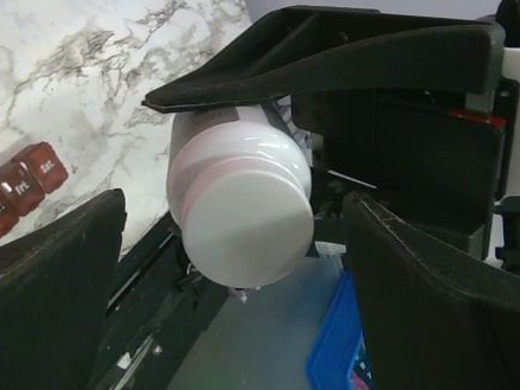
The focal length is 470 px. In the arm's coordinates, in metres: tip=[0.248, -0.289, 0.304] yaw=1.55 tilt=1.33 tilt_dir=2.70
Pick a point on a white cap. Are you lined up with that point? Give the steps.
White cap: at (246, 228)
Going straight down, the gripper lands at: (232, 198)
Error right in the picture: about -0.006 m (measured parallel to the ground, though from here the point appears right of the landing spot)
Error up in the picture: about -0.010 m
Picture right, in the arm's axes = (cos(yaw), sin(yaw)) = (cos(1.55), sin(1.55)) = (0.021, 1.000)
Picture up, in the arm's axes = (-sin(yaw), cos(yaw)) = (-1.000, 0.021)
Move = error right * picture right + error up * picture up = -0.006 * (0.021, 1.000) + (-0.010) * (-1.000, 0.021) = (0.010, -0.006) m
Goal = tip + move = (0.248, -0.289) + (0.010, -0.006) = (0.258, -0.295) m
Length of the move = sqrt(0.010^2 + (-0.006)^2) = 0.012 m
Lined up (within 0.02 m)? 0.012 < 0.02, so yes
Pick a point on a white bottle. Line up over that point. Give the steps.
White bottle: at (239, 178)
Going straight down, the gripper lands at: (232, 198)
Error right in the picture: about -0.014 m
Error up in the picture: about 0.004 m
Picture right, in the arm's axes = (cos(yaw), sin(yaw)) = (cos(1.55), sin(1.55)) = (0.021, 1.000)
Picture up, in the arm's axes = (-sin(yaw), cos(yaw)) = (-1.000, 0.021)
Move = error right * picture right + error up * picture up = -0.014 * (0.021, 1.000) + 0.004 * (-1.000, 0.021) = (-0.004, -0.014) m
Goal = tip + move = (0.248, -0.289) + (-0.004, -0.014) = (0.244, -0.303) m
Length of the move = sqrt((-0.004)^2 + (-0.014)^2) = 0.015 m
Lined up to begin with (within 0.02 m)? 0.015 < 0.02, so yes
